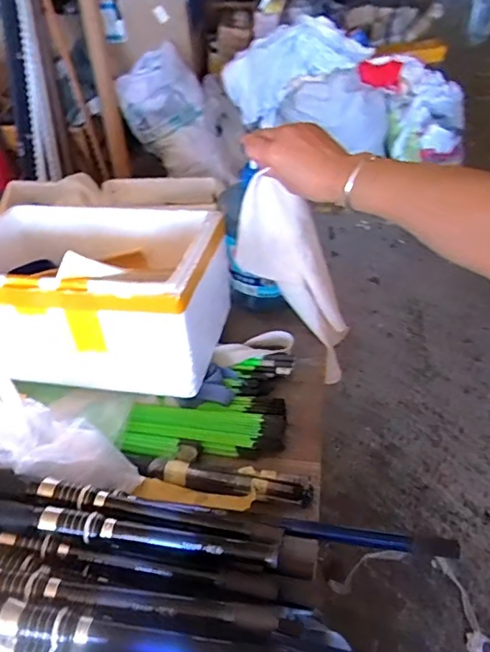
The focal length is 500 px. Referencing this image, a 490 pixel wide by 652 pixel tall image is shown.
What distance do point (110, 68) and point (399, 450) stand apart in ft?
6.31

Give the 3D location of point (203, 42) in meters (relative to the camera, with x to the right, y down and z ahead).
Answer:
(-0.176, -1.172, 2.143)

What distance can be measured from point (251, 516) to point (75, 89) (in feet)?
7.18

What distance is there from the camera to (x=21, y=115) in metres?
2.15

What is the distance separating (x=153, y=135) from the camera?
2.17 metres

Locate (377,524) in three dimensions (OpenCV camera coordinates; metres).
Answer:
(0.364, 0.549, 1.363)

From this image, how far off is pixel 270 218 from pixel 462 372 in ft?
4.00

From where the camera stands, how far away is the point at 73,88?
217.8 centimetres

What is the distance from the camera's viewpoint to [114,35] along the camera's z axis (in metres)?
2.10

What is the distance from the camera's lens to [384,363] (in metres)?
1.68

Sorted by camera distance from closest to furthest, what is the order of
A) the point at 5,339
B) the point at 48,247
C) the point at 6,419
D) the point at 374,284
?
1. the point at 6,419
2. the point at 5,339
3. the point at 48,247
4. the point at 374,284

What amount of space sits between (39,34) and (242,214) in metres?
1.97

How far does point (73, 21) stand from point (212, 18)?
1.844ft

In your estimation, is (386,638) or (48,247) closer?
(48,247)

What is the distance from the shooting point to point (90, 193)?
1329mm

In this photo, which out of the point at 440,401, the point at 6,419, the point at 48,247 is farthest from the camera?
the point at 440,401

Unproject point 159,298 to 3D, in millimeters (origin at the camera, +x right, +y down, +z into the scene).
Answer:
(-92, -29, 532)

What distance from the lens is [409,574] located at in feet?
4.09

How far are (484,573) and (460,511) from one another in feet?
0.52

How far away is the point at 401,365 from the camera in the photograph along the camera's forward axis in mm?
1680

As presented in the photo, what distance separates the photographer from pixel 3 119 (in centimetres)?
215.4

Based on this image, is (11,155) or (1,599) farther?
(11,155)
